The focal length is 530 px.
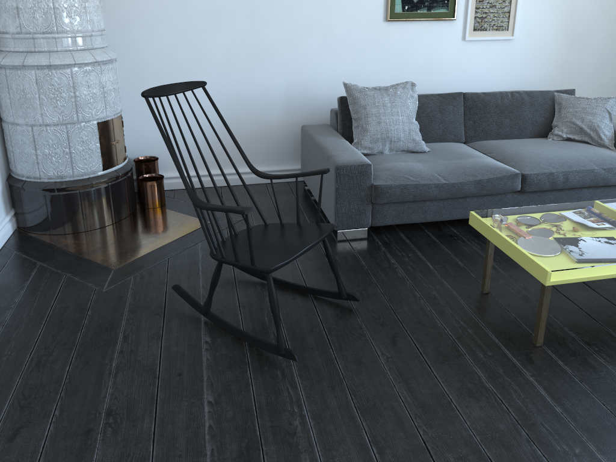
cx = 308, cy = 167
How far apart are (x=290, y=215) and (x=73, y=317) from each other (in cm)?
153

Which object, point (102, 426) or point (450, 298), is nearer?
point (102, 426)

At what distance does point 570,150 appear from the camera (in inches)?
142

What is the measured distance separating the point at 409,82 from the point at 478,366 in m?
2.12

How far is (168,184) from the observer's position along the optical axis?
13.1 feet

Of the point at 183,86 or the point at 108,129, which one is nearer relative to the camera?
the point at 183,86

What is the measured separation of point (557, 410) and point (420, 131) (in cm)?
224

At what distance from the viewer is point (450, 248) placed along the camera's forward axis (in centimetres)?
307

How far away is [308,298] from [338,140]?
125cm

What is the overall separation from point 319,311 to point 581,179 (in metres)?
1.96

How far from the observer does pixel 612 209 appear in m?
10.6

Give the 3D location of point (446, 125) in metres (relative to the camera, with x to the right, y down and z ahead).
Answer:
(1.01, -0.31, 3.85)

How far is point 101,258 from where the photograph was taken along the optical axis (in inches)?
116

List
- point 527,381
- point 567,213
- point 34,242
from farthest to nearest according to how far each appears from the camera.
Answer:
1. point 567,213
2. point 34,242
3. point 527,381

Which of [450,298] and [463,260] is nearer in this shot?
[450,298]

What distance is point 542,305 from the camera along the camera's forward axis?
2141 mm

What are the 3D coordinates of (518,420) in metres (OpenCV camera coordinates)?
(0.72, 0.87, 1.82)

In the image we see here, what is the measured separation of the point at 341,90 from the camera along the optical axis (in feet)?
13.3

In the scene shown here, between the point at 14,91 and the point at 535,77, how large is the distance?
381 cm

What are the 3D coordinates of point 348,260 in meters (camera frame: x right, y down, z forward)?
(0.22, 0.51, 2.92)

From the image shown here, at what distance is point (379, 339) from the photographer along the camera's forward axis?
7.37 feet

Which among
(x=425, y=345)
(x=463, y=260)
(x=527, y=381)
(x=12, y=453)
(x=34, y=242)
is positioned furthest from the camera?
(x=34, y=242)

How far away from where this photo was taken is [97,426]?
1.79 metres
